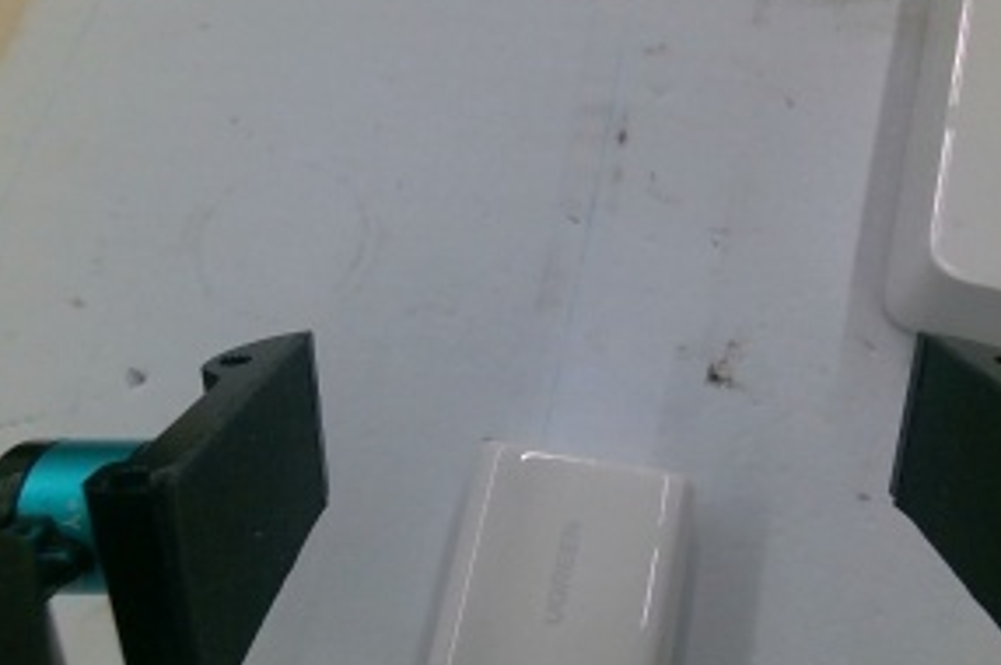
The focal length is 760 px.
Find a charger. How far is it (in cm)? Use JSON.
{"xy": [554, 624], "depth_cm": 14.9}
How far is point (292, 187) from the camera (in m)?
0.222
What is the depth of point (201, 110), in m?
0.236
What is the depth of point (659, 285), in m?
0.200
